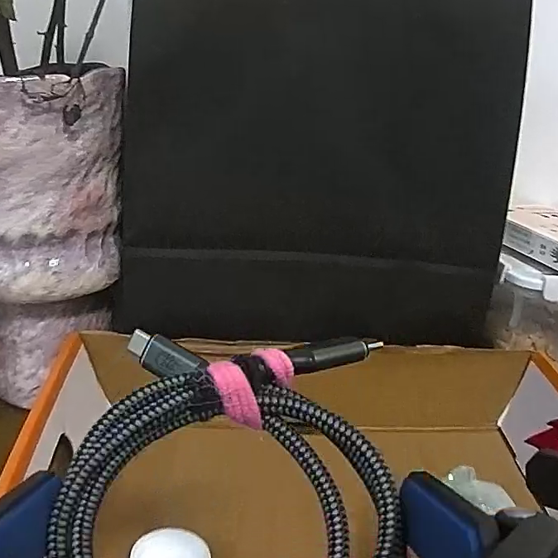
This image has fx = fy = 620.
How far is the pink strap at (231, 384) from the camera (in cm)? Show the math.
Real size: about 1.9 cm
Edge pixels: (222, 361), (249, 427)
Apparent size = sqrt((249 - 222)^2 + (427 - 361)^2) = 71 px
Depth = focal length * real size / apparent size = 620 * 1.9 / 71 = 16.6 cm
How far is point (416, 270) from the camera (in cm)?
40.0
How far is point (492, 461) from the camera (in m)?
0.407
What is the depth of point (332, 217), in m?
0.389
